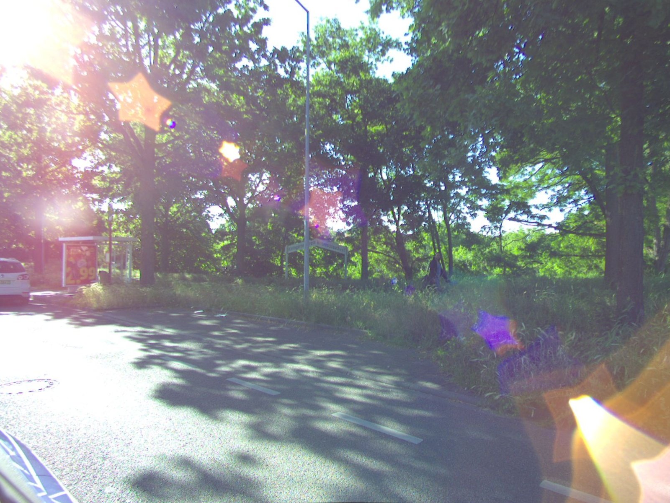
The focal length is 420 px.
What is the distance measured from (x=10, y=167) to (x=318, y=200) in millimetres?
20393

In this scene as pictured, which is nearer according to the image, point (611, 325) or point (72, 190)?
point (611, 325)

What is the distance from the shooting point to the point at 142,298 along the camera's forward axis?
13.3 metres

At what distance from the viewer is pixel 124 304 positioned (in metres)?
13.1

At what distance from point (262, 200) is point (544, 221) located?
16.0 metres

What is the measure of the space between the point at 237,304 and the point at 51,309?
6850mm

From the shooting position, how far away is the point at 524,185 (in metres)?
24.8

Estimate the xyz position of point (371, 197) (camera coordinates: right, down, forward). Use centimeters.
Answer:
(128, -184, 1458)

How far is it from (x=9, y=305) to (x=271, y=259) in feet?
45.8

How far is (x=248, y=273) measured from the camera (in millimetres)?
28239

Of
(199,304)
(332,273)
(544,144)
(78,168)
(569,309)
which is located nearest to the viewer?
(569,309)

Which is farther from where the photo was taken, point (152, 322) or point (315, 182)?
point (315, 182)

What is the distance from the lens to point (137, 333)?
928 cm

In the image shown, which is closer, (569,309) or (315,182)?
(569,309)

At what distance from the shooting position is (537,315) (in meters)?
5.42

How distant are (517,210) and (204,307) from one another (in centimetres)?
1816

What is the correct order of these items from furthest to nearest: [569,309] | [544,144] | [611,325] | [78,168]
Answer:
1. [78,168]
2. [544,144]
3. [569,309]
4. [611,325]

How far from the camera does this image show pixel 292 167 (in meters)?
23.5

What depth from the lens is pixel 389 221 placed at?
24.1 meters

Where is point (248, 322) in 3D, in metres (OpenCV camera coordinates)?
(-2.11, 1.67, 10.33)

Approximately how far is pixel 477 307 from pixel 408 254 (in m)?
19.9

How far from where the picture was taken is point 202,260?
123 ft

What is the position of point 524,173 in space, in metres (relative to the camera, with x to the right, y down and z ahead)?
(12.33, -4.90, 26.54)
